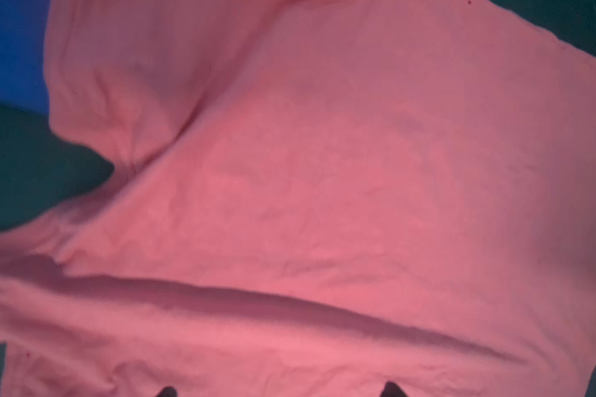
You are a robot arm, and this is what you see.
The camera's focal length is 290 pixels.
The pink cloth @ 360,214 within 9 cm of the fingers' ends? No
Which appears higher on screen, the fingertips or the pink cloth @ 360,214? The pink cloth @ 360,214
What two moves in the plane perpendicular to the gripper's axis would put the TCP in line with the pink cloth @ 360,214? Right: 7.8 cm / down: 2.9 cm
